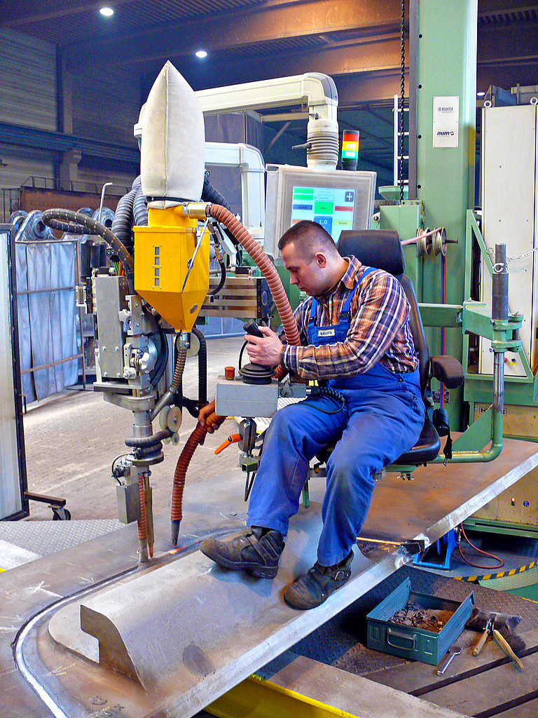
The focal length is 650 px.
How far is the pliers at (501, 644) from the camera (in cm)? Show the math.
Edge pixels: (492, 614), (521, 669)
True size across the view ≈ 25.1 cm
Size in the image = sqrt((521 - 492)^2 + (669 - 614)^2) = 62 px
Distance from the camera = focal length * true size / size in the image = 650 * 25.1 / 62 = 263.1 cm
